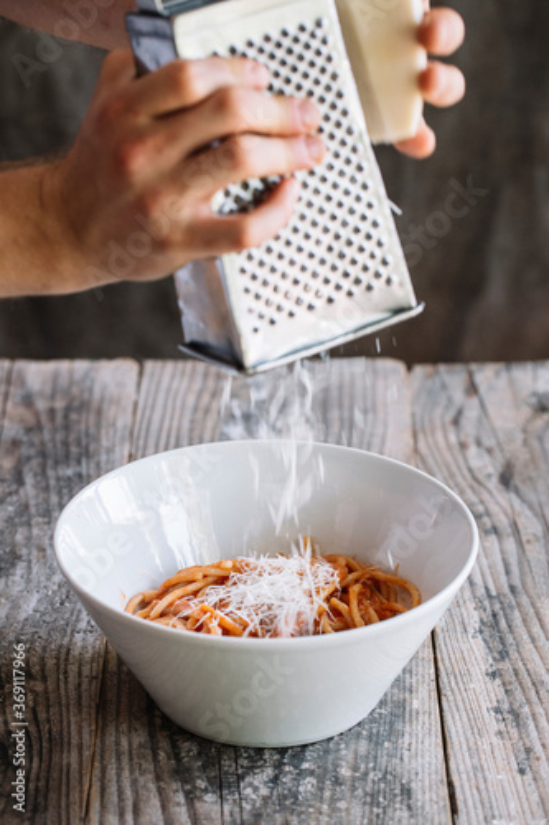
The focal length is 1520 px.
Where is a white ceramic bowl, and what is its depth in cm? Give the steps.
Position in the image: (246, 523)
Edge pixels: (61, 570), (464, 576)
Size in pixels = sqrt((464 - 61)^2 + (576 - 570)^2) = 403 px
Real size: about 20.0 cm
Depth = focal length * real size / size in pixels = 1520 * 20.0 / 403 = 75.4 cm
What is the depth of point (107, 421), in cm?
100.2
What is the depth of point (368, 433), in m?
0.989
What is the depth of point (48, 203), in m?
0.668
